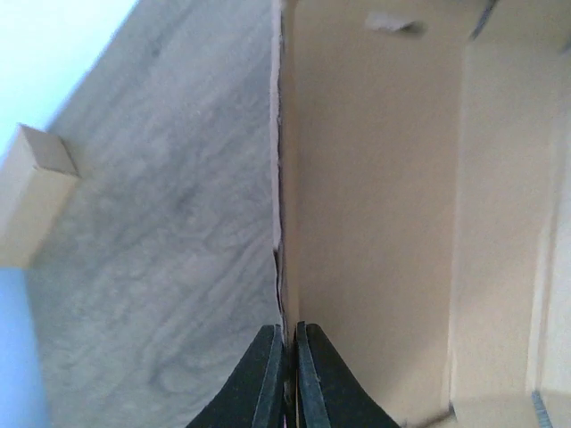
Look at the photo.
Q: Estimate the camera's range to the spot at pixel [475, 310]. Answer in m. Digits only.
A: 0.188
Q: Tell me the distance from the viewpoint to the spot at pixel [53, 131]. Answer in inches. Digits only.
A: 20.6
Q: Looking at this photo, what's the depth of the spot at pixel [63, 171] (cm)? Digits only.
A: 45.4
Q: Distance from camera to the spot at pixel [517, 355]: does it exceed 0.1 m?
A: yes
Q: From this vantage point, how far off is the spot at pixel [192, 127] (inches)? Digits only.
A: 14.3
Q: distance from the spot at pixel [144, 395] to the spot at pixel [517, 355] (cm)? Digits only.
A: 34.3
